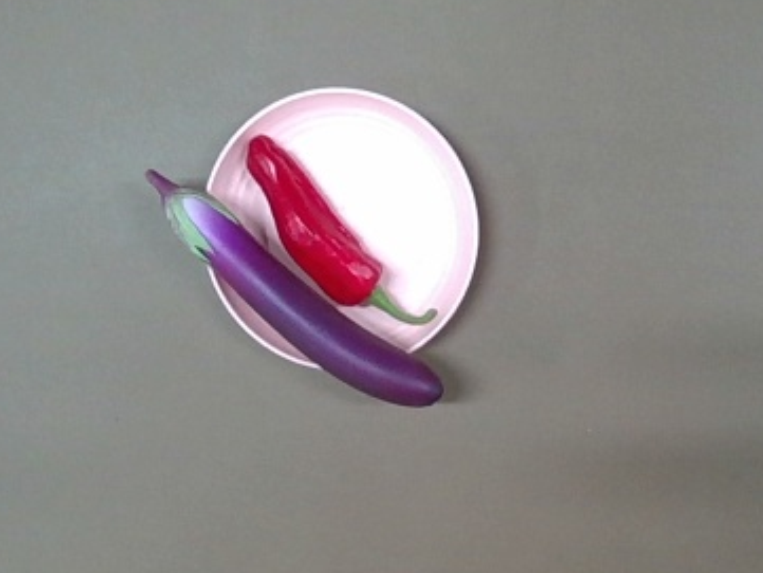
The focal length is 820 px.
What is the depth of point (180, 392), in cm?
62.9
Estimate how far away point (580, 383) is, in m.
0.618
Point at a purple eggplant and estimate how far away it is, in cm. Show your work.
Position in the image: (362, 360)
Endpoints: (163, 201), (422, 405)
Size in pixels = √((422 - 163)² + (405 - 201)²) = 330 px
True size ≈ 22.1 cm
Depth = focal length × true size / size in pixels = 820 × 22.1 / 330 = 54.9 cm
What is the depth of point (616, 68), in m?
0.579
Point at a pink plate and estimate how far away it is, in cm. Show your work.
Position in the image: (394, 180)
Endpoints: (258, 112), (467, 283)
Size in pixels = √((467 - 258)² + (283 - 112)²) = 270 px
True size ≈ 18.8 cm
Depth = focal length × true size / size in pixels = 820 × 18.8 / 270 = 57.1 cm
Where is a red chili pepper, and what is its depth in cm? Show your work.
Position in the image: (324, 246)
Endpoints: (247, 159), (395, 318)
Size in pixels = √((395 - 247)² + (318 - 159)²) = 217 px
True size ≈ 15.1 cm
Depth = focal length × true size / size in pixels = 820 × 15.1 / 217 = 57.1 cm
